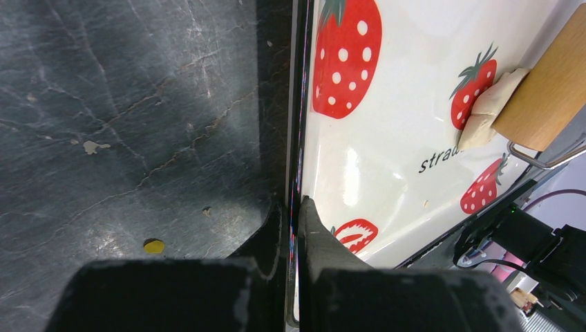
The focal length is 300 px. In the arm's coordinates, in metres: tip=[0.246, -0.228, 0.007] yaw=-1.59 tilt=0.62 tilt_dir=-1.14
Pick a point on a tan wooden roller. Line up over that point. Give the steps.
Tan wooden roller: at (548, 99)
Going straight down, the gripper lands at: (288, 198)
Error right in the picture: about 0.191 m
Error up in the picture: about 0.021 m
Picture right, in the arm's axes = (cos(yaw), sin(yaw)) = (cos(-1.59), sin(-1.59)) = (-0.019, -1.000)
Picture up, in the arm's axes = (-sin(yaw), cos(yaw)) = (1.000, -0.019)
Move = error right * picture right + error up * picture up = 0.191 * (-0.019, -1.000) + 0.021 * (1.000, -0.019) = (0.017, -0.191) m
Goal = tip + move = (0.246, -0.228) + (0.017, -0.191) = (0.263, -0.419) m
Length of the move = sqrt(0.017^2 + (-0.191)^2) = 0.192 m
Lined up to begin with (within 0.02 m)? 0.192 >= 0.02, so no
